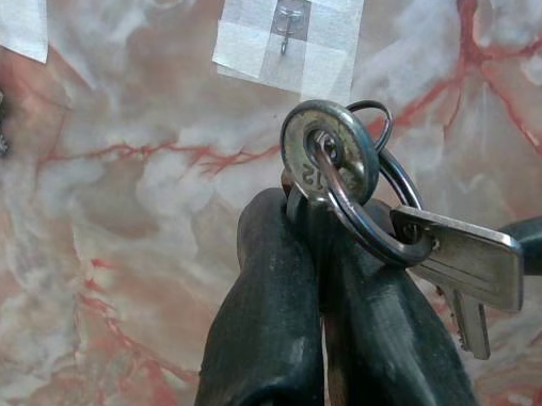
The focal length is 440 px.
<question>What depth does the camera see point (298, 280) at, in inches?</question>
<answer>2.6 inches</answer>
<question>What depth does the camera see point (414, 4) at, in inches?</question>
<answer>11.3 inches</answer>
<question>What depth does the camera see point (514, 113) at, in inches?</question>
<answer>12.0 inches</answer>
<question>What depth does the camera see point (270, 42) at, in inches?</question>
<answer>11.9 inches</answer>
<question>What depth does the camera see point (67, 233) at, in inches?</question>
<answer>14.2 inches</answer>
<question>What depth does the camera see point (497, 401) at, in inches?</question>
<answer>15.3 inches</answer>
